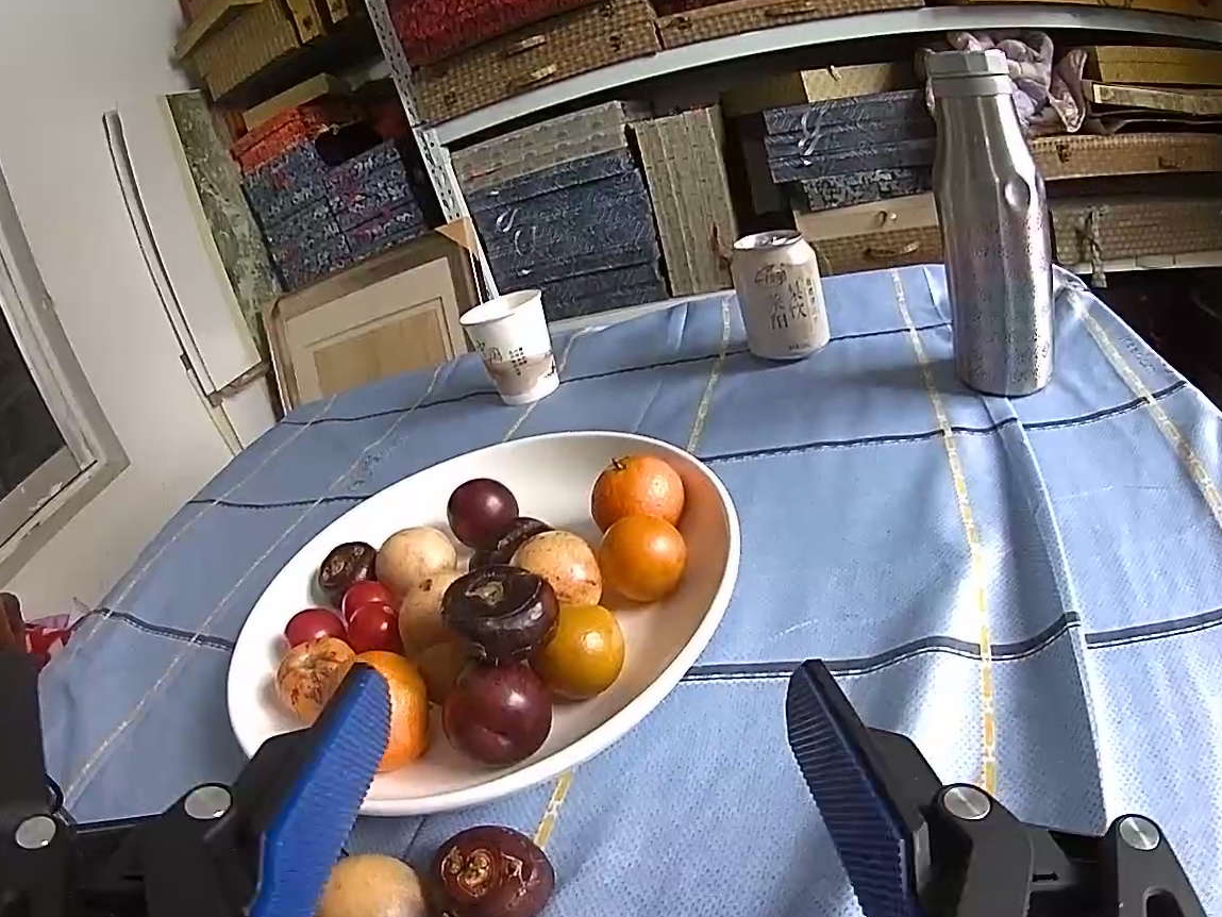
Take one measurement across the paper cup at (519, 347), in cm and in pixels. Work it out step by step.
Physical size ≈ 5.9 cm
Edge pixels: (481, 356), (550, 341)
Apparent size = √((550 - 481)² + (356 - 341)²) = 71 px
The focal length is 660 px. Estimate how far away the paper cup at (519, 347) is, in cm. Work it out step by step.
Distance from the camera = focal length × physical size / apparent size = 660 × 5.9 / 71 = 54.8 cm
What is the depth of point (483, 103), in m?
1.182
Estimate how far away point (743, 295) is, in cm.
46.4
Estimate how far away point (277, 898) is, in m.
0.063
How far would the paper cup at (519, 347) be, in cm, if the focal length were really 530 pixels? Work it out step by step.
Distance from the camera = focal length × physical size / apparent size = 530 × 5.9 / 71 = 44.0 cm
